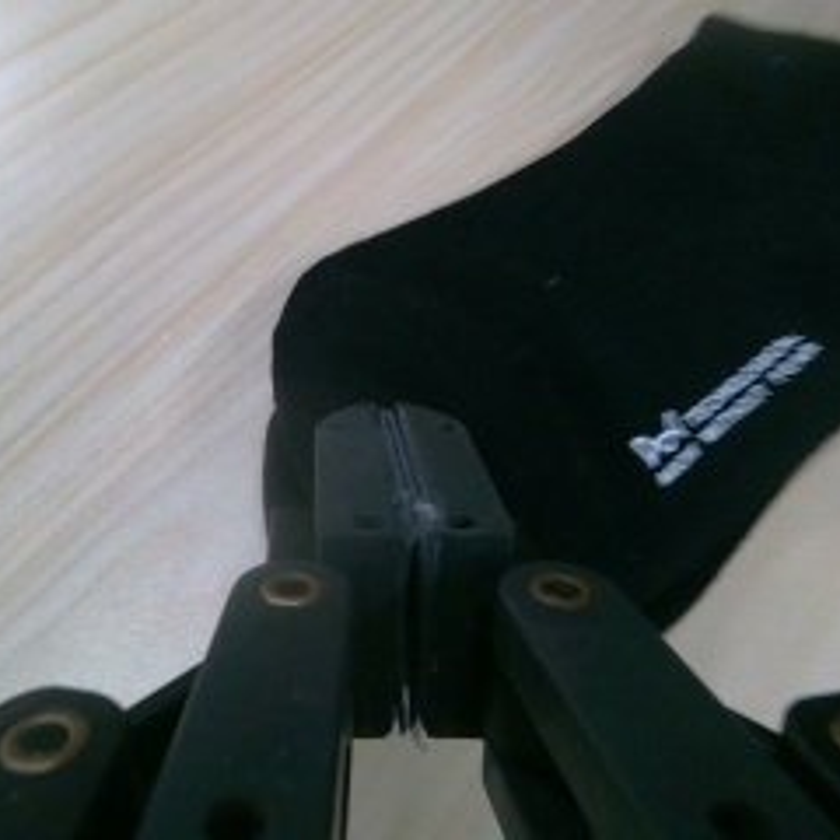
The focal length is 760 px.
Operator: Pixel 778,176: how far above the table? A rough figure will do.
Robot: 0 mm
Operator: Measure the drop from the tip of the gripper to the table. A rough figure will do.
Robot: 29 mm
